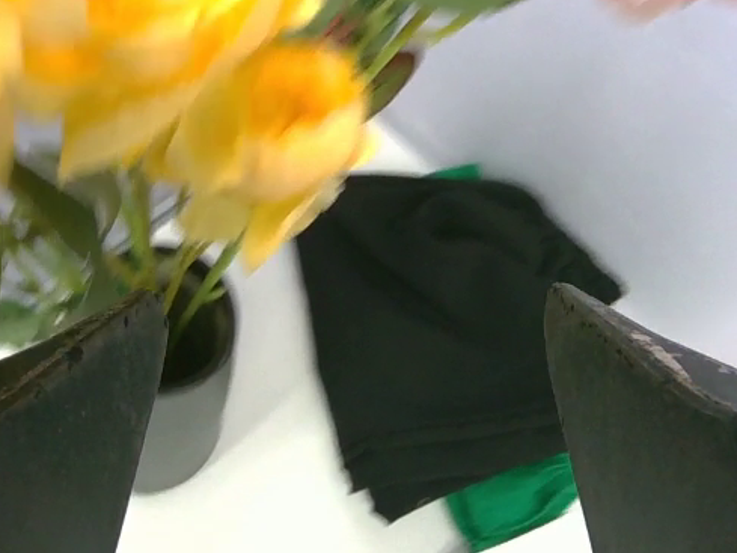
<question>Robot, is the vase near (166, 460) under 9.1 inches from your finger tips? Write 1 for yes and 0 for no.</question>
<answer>0</answer>
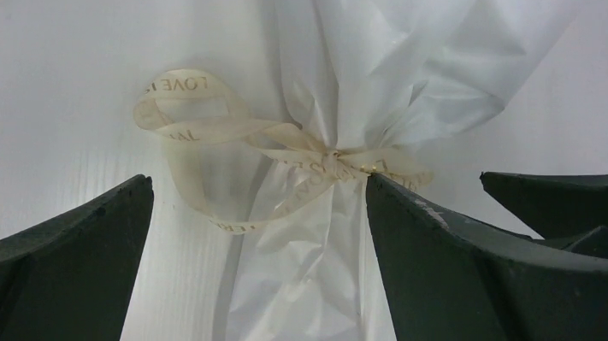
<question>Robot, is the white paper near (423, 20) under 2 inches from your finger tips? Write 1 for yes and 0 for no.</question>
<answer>0</answer>
